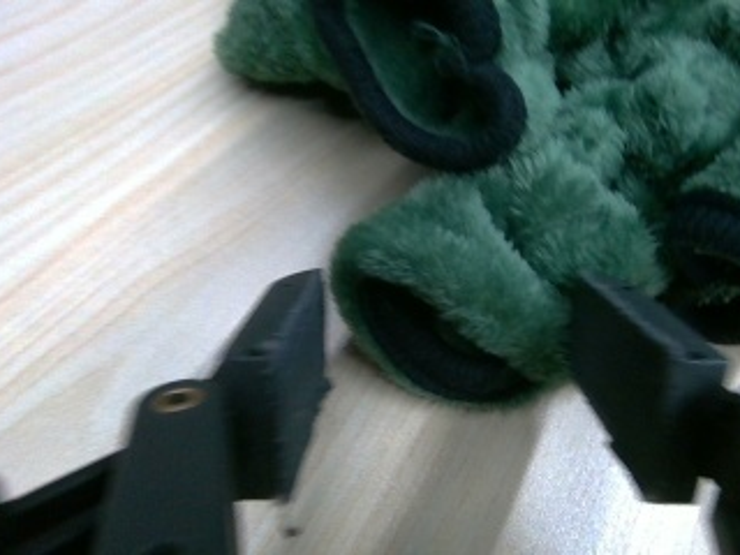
If you measured straight from pixel (662,389) to pixel (95,100) with a ruler, what would you get? Use a full sentence.
Measured point to point, pixel (662,389) and pixel (95,100) are 16.5 cm apart.

How far off is pixel (28,38) from whoever took this picture? Use a full sentence.
Seen from the camera, pixel (28,38) lies at a depth of 16.8 cm.

What's the distance to the garment near (634,139) from the camera position? Use a full sentence. Answer "n/a" if you can't see it.
The estimated depth of the garment near (634,139) from the camera is 10.2 cm.

